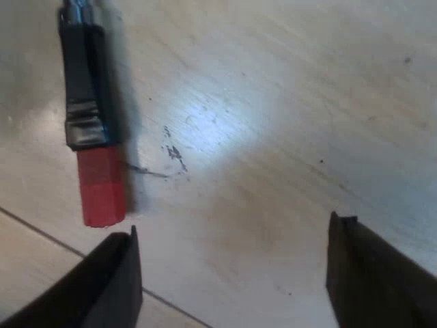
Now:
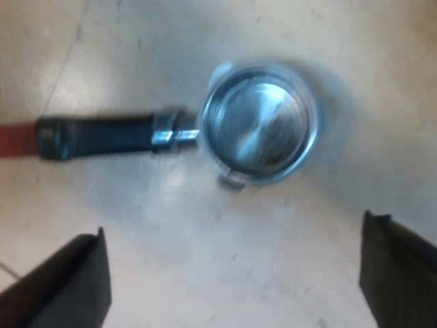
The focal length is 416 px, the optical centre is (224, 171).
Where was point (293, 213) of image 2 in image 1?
[131, 29]
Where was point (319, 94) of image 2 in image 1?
out of view
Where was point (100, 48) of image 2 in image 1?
out of view
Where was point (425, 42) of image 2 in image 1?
out of view
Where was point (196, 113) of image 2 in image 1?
out of view
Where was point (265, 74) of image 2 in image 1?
out of view
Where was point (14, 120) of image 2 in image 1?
out of view
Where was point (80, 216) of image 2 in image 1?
out of view
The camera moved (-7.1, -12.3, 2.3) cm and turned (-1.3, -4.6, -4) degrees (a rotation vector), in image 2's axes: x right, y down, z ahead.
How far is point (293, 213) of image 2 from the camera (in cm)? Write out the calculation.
Match in image 1: (131, 29)
Lens distortion: small
Without the rotation = (131, 29) rotated by (1.3, 4.6, 4) degrees = (175, 15)
Disparity in y = 15 - 213 = -198 px
Pixels from centre = 15 - 171 = -156 px
Depth = (focal length · move down - pixels from centre · move ahead) / disparity = (416 · (-12.3) - (-156) · 2.3) / (-198) = (-5116.8 - (-358.8)) / (-198) = -4758 / (-198) = 24.0 cm
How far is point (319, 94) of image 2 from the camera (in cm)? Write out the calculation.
Match in image 1: out of view, so can't triangulate
Estimated depth ≈ 23.2 cm
